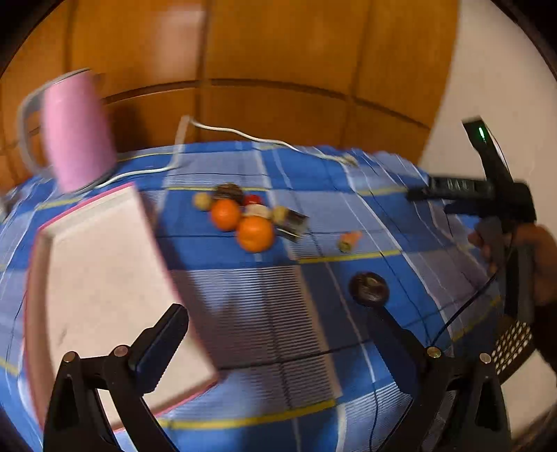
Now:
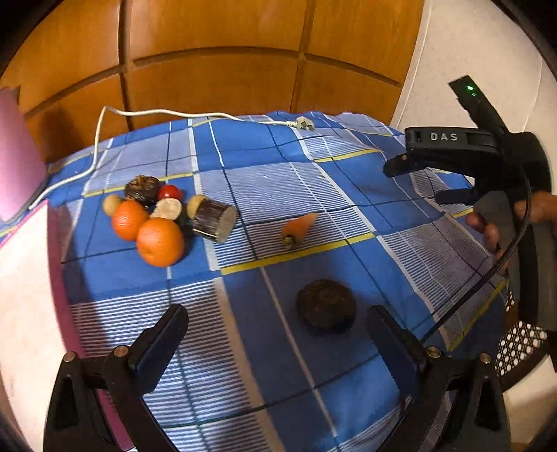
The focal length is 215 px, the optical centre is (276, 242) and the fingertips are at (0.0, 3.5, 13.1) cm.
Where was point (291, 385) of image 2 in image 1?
[347, 339]
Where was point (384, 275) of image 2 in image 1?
[406, 279]
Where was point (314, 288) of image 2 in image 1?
[363, 276]
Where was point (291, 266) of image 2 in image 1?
[345, 264]
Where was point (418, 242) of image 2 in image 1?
[432, 261]
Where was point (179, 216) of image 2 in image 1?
[271, 218]
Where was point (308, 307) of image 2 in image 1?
[359, 289]
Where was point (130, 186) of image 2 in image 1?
[220, 189]
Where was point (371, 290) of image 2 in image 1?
[398, 287]
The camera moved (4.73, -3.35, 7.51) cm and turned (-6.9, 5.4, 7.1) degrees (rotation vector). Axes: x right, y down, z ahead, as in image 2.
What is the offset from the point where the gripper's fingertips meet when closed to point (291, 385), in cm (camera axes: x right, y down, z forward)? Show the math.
Match in image 1: (347, 339)
Lens distortion: too large to triangulate
Depth ~ 11.7 cm
Right of the camera ~ 1.0 cm
Down from the camera ~ 9.4 cm
Offset = (right, down, depth) - fingertips = (1.0, 9.4, 11.7) - (0.0, 3.5, 13.1) = (1.0, 5.9, -1.4) cm
Between the fingers? no
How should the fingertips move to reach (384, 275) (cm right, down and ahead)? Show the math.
Match in image 1: (406, 279)
Lens distortion: large, but it mostly cancels out here
With the camera's turn undone = (406, 279) rotated by (6.9, -5.4, -7.1) degrees = (381, 238)
Shift in y = 238 - 275 = -37 px
Pixels from centre = 238 - 242 = -4 px
Depth = (focal length * move down - pixels from centre * move ahead) / shift = (215 * (-3.35) - (-4) * 7.51) / (-37) = (-720.25 - (-30.04)) / (-37) = -690.21 / (-37) = 18.7 cm
Right of the camera ~ 10.5 cm
Down from the camera ~ 3.3 cm
Offset = (right, down, depth) - fingertips = (10.5, 3.3, 18.7) - (0.0, 3.5, 13.1) = (10.5, -0.2, 5.6) cm
Between the fingers? no
